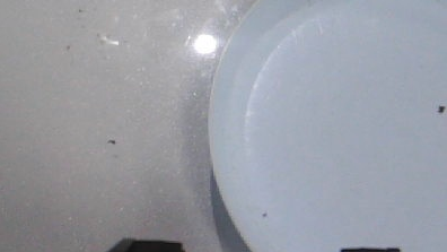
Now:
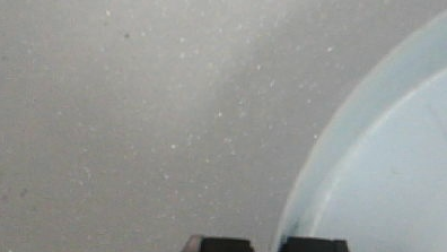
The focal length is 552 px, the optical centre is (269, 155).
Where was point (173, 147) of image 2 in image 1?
[206, 21]
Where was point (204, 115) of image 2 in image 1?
[224, 7]
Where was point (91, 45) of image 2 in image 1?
out of view
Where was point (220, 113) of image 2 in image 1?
[232, 6]
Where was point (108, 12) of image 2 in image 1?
out of view
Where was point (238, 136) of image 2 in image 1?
[242, 17]
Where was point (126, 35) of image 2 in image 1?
out of view
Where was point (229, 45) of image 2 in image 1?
out of view
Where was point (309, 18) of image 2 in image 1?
out of view
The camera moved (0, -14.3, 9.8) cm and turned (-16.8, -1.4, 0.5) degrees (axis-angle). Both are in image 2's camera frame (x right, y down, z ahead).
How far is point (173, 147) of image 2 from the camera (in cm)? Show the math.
Match in image 1: (206, 21)
Lens distortion: small
Corrected for the turn = (206, 21) rotated by (16.8, 1.4, -0.5) degrees = (211, -168)
Disparity in y = -168 - 147 = -315 px
Pixels from centre = -168 - 155 = -323 px
Depth = (focal length × move down - pixels from centre × move ahead) / disparity = (552 × (-14.3) - (-323) × 9.8) / (-315) = (-7893.6 - (-3165.4)) / (-315) = -4728.2 / (-315) = 15.0 cm
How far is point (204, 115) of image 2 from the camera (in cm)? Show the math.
Match in image 1: (224, 7)
Lens distortion: small
Corrected for the turn = (224, 7) rotated by (16.8, 1.4, -0.5) degrees = (230, -186)
Disparity in y = -186 - 115 = -301 px
Pixels from centre = -186 - 155 = -341 px
Depth = (focal length × move down - pixels from centre × move ahead) / disparity = (552 × (-14.3) - (-341) × 9.8) / (-301) = (-7893.6 - (-3341.8)) / (-301) = -4551.8 / (-301) = 15.1 cm
